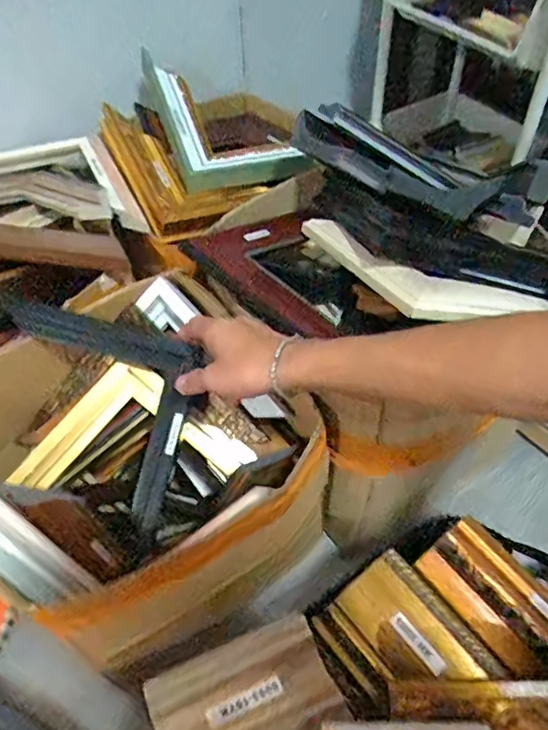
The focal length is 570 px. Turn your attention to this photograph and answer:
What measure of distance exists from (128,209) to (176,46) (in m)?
0.410

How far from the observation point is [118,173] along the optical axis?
2.279ft

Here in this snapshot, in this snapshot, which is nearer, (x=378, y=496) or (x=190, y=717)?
(x=190, y=717)

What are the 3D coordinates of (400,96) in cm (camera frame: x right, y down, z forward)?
(23.9, -50.4, 111.7)

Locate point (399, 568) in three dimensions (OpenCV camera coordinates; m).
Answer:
(0.101, 0.165, 0.454)

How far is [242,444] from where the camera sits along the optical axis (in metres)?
0.560

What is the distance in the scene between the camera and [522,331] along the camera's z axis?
0.351 meters

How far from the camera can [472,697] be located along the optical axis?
0.373 metres

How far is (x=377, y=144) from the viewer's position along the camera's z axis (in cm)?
59.5

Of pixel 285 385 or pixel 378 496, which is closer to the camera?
pixel 285 385

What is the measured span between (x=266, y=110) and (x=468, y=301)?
1.674 feet

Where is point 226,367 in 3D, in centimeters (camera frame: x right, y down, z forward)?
(-3.6, 0.2, 43.6)

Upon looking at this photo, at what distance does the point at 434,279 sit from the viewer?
0.522m

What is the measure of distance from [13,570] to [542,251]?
0.544 meters

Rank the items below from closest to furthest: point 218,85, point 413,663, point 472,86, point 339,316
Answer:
1. point 413,663
2. point 339,316
3. point 218,85
4. point 472,86

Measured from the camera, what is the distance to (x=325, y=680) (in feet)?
1.319

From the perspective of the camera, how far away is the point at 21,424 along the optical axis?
587 mm

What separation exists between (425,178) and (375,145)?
0.200ft

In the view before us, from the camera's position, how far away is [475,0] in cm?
85.8

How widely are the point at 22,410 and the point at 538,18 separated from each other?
2.596 ft

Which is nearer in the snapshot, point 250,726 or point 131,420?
point 250,726

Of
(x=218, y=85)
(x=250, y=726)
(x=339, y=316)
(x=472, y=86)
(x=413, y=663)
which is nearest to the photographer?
(x=250, y=726)

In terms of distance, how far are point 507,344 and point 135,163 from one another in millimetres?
512
